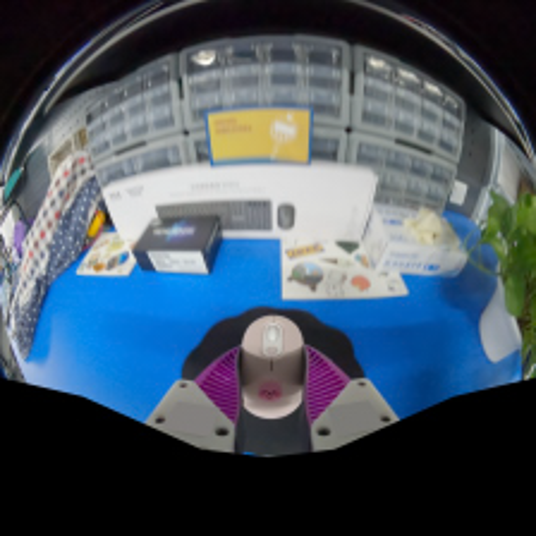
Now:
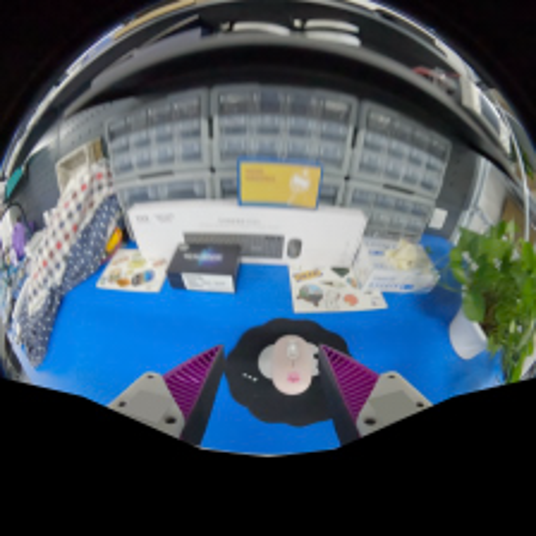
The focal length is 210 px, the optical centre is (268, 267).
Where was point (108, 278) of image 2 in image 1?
[87, 264]
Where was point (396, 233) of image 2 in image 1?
[414, 202]
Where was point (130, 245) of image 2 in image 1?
[112, 228]
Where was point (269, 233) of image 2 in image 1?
[251, 197]
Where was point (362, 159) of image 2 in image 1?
[365, 106]
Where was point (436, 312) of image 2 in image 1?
[465, 302]
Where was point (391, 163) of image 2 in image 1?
[401, 114]
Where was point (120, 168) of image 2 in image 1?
[98, 148]
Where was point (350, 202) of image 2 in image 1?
[355, 160]
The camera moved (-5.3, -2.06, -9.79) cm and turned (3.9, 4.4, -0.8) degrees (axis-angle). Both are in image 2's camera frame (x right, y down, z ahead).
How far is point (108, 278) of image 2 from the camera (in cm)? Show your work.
Match in image 1: (87, 264)
Lens distortion: too large to triangulate
Estimated depth ≈ 42.9 cm
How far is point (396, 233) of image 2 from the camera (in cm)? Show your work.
Match in image 1: (414, 202)
Lens distortion: too large to triangulate
Estimated depth ≈ 49.3 cm
